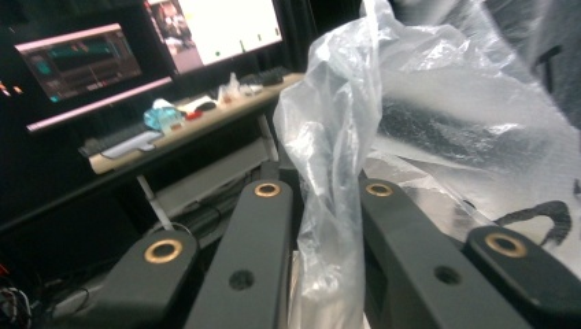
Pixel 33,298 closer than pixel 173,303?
nope
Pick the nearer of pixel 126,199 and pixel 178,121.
pixel 178,121
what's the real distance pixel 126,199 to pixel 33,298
0.63 m
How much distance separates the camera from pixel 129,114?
1.41 m
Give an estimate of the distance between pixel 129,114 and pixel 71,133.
0.28 m
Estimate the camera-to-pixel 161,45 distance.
1.37 m
